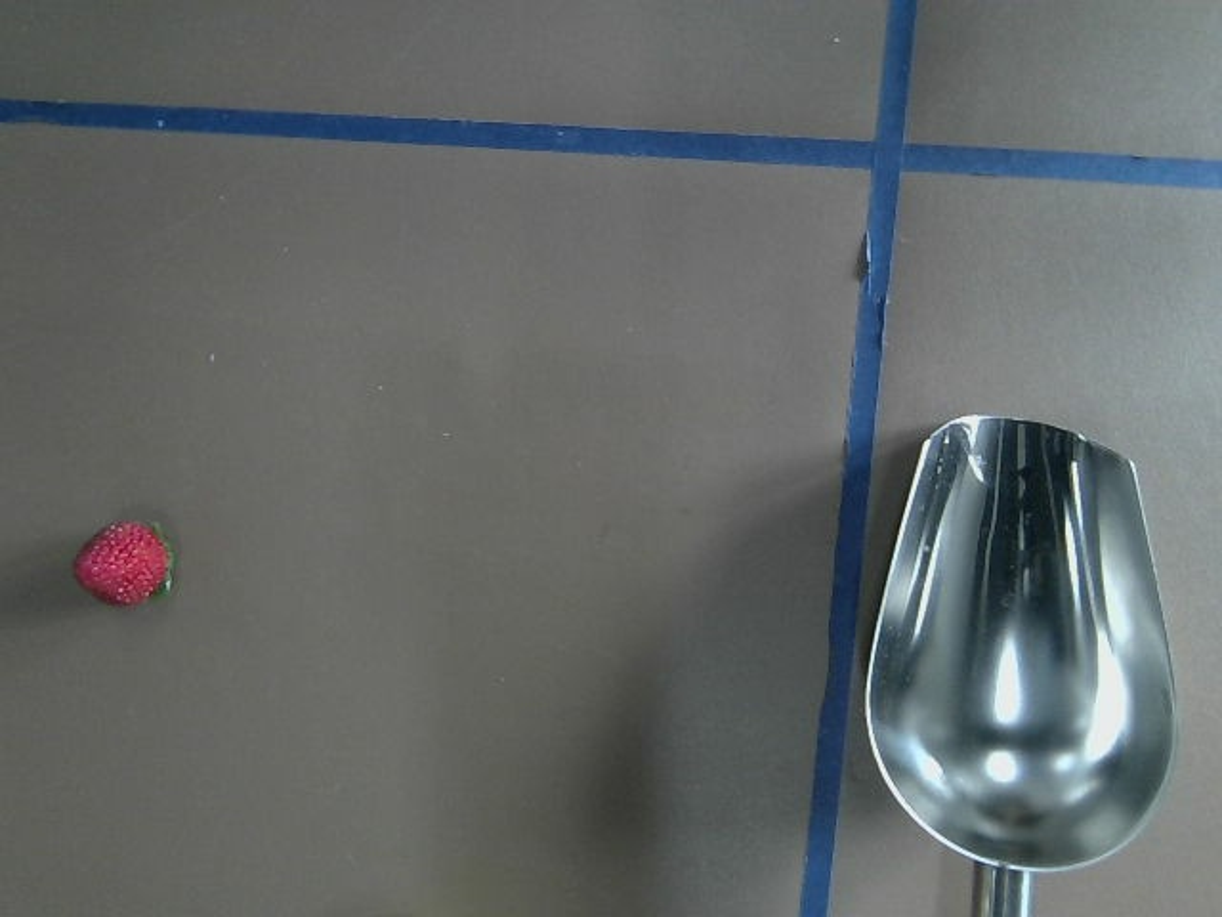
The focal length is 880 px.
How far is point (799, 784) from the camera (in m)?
0.334
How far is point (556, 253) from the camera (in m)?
0.341
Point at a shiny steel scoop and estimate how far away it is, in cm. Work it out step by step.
Position in the image: (1012, 669)
Opposite edges: (869, 665), (1171, 665)
Apparent span = 1171 - 869 = 302 px
Actual span ≈ 9.9 cm
Distance = focal length * actual span / apparent span = 880 * 9.9 / 302 = 28.8 cm
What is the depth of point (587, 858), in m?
0.344
